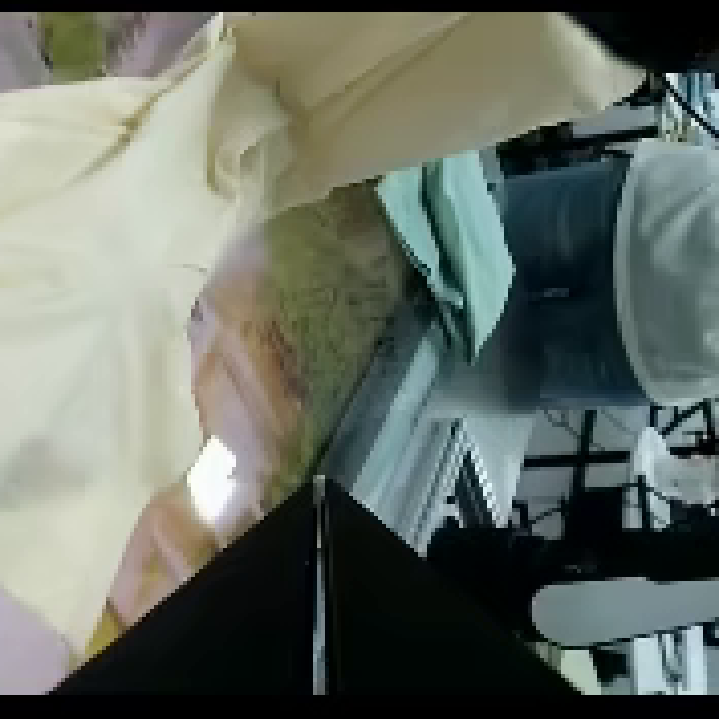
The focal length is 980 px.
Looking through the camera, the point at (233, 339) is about 0.615m away.
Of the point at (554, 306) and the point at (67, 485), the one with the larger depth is the point at (554, 306).
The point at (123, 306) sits 0.487m from the camera.
